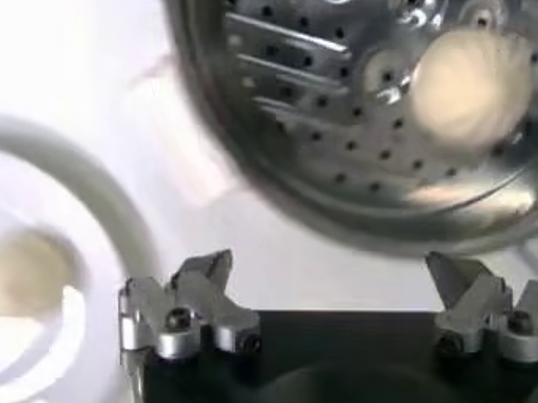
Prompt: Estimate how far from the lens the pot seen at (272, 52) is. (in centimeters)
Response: 34.0

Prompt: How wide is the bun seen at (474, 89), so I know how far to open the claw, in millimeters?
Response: 73

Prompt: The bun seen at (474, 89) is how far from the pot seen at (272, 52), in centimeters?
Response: 13.0

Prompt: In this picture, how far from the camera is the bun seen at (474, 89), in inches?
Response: 12.2

